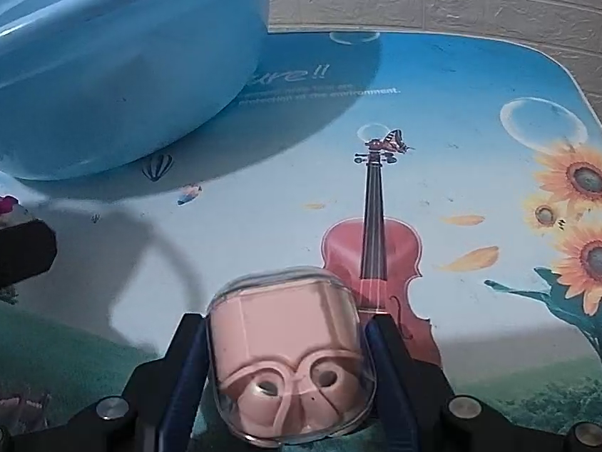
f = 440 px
What's the camera depth reading for the pink earbud case seen at (292, 363)?
A. 9.8 centimeters B. 30.2 centimeters C. 17.2 centimeters
Answer: A
Planning a pinch grasp on the pink earbud case seen at (292, 363): how wide is it?
A. 3.8 centimeters B. 1.9 centimeters
Answer: A
What's the camera's distance to the toy seen at (0, 210)?
A. 6.8 centimeters B. 31.6 centimeters C. 14.7 centimeters
Answer: C
